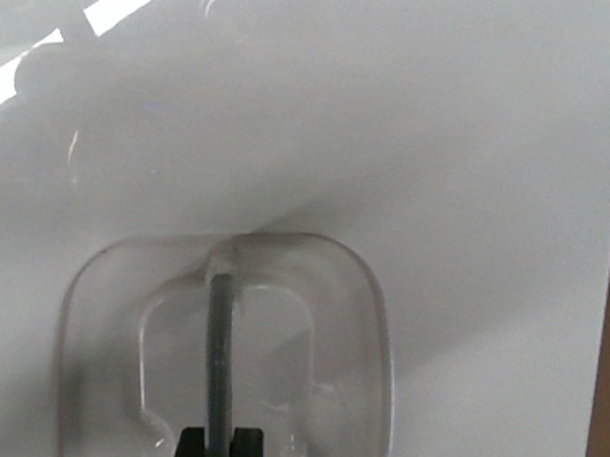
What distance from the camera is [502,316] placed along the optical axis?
191 mm

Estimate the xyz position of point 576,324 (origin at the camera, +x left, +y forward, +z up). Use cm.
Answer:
(-8.1, 19.4, -2.9)

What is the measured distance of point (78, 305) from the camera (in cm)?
17.4

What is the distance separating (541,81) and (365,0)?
5.2 cm

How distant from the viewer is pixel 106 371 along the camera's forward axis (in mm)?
181

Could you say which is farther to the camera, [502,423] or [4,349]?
[502,423]

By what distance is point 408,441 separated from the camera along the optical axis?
19.6cm

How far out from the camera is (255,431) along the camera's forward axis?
0.518 feet

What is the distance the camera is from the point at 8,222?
161 millimetres

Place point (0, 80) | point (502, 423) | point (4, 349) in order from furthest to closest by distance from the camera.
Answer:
point (502, 423)
point (4, 349)
point (0, 80)

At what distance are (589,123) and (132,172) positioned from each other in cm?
12.4

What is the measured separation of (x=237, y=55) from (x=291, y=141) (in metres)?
0.026

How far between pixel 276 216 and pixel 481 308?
67 millimetres

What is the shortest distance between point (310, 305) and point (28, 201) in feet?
0.276

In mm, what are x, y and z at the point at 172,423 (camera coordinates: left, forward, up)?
(40, 187, -59)

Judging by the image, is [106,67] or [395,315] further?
[395,315]

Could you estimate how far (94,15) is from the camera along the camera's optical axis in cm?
14.8

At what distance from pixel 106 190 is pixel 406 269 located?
3.45 inches

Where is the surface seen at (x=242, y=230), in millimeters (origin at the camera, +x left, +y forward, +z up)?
(18, 177, -1)

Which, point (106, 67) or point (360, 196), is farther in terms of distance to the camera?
point (360, 196)

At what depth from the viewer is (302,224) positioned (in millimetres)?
179

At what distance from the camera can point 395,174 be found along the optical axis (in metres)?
0.174

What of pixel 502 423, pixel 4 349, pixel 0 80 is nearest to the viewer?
pixel 0 80
